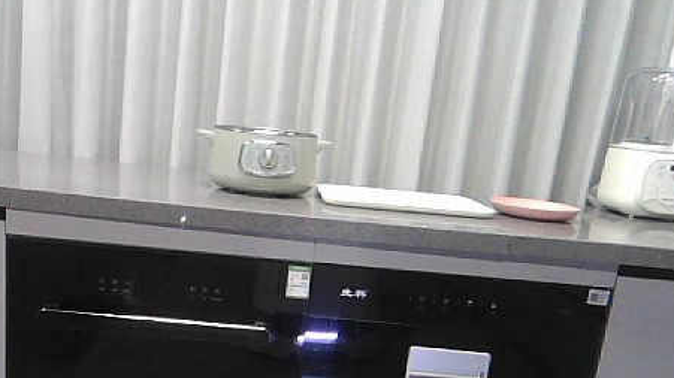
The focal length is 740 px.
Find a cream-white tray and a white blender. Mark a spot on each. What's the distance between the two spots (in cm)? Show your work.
Cream-white tray: pixel (405, 199), depth ≈ 172.5 cm
White blender: pixel (659, 142), depth ≈ 188.7 cm
Gap in the image plane ≈ 68.8 cm
Depth gap = 188.7 − 172.5 = 16.2 cm
Straight-line distance = √(gap in the image plane² + depth gap²) = √(68.8² + 16.2²) = 70.7 cm
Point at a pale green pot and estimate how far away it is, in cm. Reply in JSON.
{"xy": [263, 157], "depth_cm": 155.7}
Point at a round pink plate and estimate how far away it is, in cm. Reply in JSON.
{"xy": [537, 205], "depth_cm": 170.2}
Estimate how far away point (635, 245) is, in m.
1.422
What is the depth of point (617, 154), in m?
1.886
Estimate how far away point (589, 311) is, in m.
1.471
